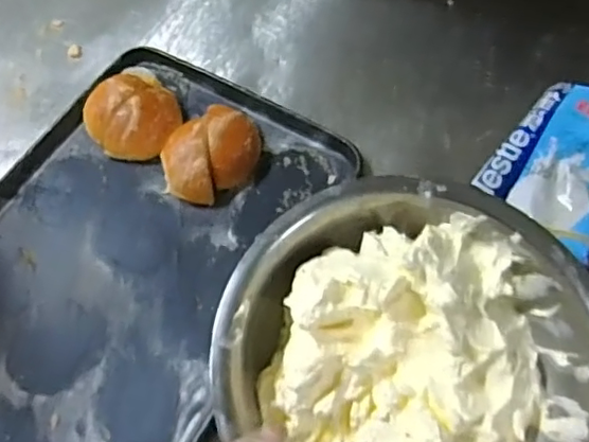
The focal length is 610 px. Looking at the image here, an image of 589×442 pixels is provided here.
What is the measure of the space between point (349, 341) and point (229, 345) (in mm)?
126

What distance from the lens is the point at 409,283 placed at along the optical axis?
63.8cm

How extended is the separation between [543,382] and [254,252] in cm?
32.9

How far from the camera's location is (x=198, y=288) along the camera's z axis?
2.456 feet

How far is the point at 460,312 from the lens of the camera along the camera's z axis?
635mm

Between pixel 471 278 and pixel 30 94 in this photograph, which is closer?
pixel 471 278

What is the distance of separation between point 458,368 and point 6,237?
0.570m

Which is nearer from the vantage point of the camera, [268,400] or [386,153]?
[268,400]

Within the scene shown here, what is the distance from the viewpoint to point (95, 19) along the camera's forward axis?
0.938 metres

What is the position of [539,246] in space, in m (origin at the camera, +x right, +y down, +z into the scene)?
(0.243, 0.022, 0.632)

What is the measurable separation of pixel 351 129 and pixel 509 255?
272 millimetres

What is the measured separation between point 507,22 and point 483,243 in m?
0.378

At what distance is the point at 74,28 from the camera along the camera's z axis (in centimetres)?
93.1

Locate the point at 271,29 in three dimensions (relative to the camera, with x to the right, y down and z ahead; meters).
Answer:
(-0.036, -0.291, 0.886)

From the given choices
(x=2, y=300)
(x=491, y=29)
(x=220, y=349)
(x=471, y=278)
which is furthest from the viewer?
(x=491, y=29)

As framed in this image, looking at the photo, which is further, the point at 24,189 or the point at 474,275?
the point at 24,189

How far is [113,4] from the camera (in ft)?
3.121

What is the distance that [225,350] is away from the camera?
0.612 metres

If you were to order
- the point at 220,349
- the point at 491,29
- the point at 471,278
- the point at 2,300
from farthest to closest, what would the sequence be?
the point at 491,29 > the point at 2,300 > the point at 471,278 > the point at 220,349

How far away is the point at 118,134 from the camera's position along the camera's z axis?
2.588 ft

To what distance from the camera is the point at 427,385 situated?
632 millimetres

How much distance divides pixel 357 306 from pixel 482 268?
0.503 ft

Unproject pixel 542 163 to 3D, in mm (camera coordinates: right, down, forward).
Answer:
(299, -73, 754)
